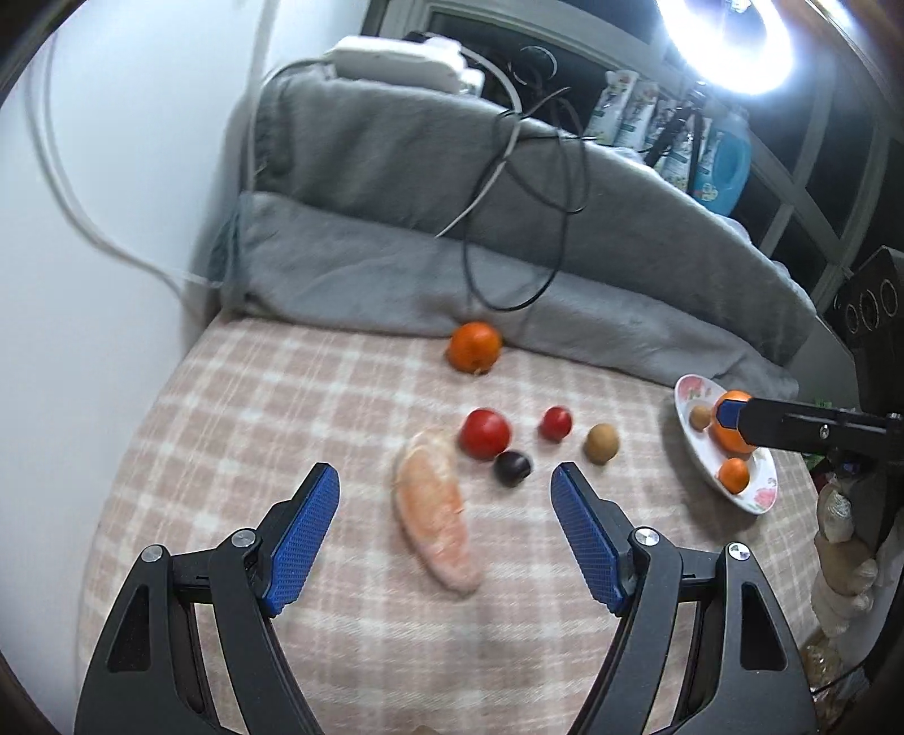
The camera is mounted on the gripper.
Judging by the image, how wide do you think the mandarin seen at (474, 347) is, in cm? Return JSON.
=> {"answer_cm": 4.1}
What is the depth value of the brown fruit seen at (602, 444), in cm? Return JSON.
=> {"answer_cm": 23.9}
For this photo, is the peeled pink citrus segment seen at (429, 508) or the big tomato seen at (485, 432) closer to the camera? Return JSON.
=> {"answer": "peeled pink citrus segment"}
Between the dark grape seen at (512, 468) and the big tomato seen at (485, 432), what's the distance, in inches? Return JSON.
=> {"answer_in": 1.2}
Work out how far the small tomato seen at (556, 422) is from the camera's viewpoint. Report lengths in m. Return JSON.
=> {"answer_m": 0.246}
